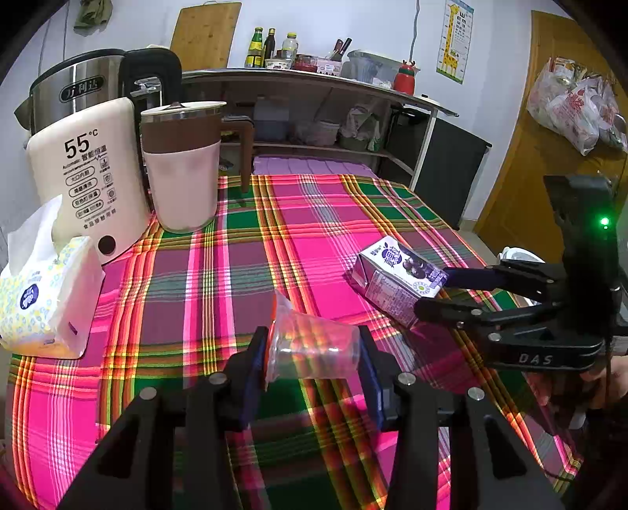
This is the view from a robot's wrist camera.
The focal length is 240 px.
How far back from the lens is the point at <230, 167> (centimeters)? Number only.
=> 105.5
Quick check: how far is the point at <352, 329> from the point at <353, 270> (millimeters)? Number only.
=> 97
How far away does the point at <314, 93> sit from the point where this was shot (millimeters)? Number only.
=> 968
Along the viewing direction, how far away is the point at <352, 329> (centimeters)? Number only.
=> 11.2
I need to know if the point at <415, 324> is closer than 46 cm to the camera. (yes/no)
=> Yes.
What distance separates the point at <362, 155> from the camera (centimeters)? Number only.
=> 113.8
